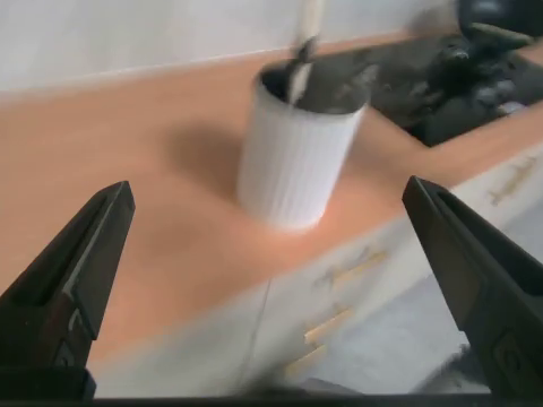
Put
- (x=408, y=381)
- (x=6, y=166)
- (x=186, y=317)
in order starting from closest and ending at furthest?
(x=186, y=317) → (x=6, y=166) → (x=408, y=381)

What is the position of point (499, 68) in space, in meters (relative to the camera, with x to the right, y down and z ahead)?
(0.611, -0.364, 1.042)

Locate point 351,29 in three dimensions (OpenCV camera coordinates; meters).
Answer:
(0.228, -0.502, 1.091)

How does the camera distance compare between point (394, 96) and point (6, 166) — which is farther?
point (394, 96)

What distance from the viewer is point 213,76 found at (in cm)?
89.1

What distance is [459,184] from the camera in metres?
0.72

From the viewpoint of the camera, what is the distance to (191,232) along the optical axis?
0.53 metres

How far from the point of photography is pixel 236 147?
27.49 inches

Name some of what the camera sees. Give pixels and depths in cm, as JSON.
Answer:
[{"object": "holder", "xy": [295, 158], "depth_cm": 47.7}]

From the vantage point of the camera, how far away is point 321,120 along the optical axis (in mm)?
440

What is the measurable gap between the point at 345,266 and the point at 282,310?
0.17m

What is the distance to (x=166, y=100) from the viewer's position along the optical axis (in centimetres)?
78.3

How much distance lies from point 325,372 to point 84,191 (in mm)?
1033

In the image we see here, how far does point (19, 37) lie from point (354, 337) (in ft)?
4.31

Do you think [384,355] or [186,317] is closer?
[186,317]

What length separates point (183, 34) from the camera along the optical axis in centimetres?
87.4

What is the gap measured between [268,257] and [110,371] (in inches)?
10.06

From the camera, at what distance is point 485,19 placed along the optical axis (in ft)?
3.48
